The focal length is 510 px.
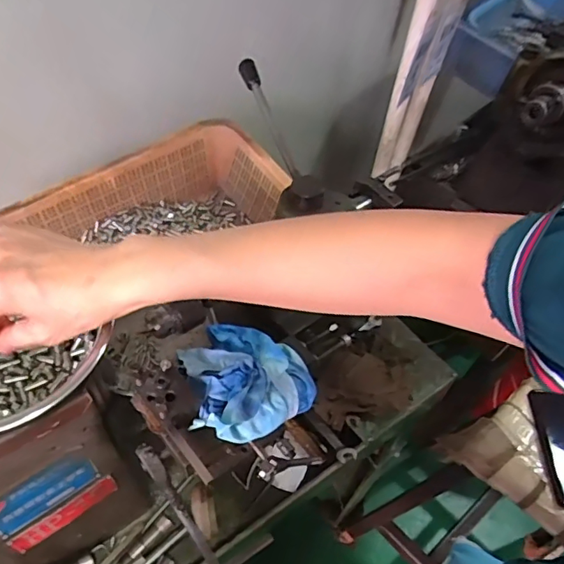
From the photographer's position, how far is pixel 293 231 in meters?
0.341

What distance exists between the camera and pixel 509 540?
1227 millimetres

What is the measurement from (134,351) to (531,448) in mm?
519

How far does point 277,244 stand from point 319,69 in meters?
1.174

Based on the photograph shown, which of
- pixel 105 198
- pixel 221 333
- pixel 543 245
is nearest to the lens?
pixel 543 245

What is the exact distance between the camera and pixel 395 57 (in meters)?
1.356

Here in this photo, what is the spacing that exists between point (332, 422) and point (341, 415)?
0.051ft

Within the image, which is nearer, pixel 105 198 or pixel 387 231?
pixel 387 231

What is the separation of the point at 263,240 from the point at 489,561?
1.591 ft

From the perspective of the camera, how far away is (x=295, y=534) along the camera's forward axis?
1.170 metres

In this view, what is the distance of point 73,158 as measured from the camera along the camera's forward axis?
0.812m

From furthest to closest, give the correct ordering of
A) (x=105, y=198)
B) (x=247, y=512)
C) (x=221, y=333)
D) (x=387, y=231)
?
(x=105, y=198) > (x=247, y=512) > (x=221, y=333) > (x=387, y=231)

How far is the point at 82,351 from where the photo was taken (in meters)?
0.368

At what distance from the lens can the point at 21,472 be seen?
1.264ft

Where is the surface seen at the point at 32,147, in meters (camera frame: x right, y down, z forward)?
(-0.368, -0.187, 0.767)

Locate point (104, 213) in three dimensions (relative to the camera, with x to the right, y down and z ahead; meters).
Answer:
(-0.267, -0.094, 0.771)

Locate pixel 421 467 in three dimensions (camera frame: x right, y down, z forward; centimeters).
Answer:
(37.1, 50.7, 132.9)

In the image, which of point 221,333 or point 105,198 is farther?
point 105,198

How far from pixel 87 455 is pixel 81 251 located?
212mm

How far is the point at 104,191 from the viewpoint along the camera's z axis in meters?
0.754

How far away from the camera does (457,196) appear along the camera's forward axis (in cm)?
98.0

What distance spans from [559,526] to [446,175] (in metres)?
0.636

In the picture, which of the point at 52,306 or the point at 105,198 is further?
the point at 105,198
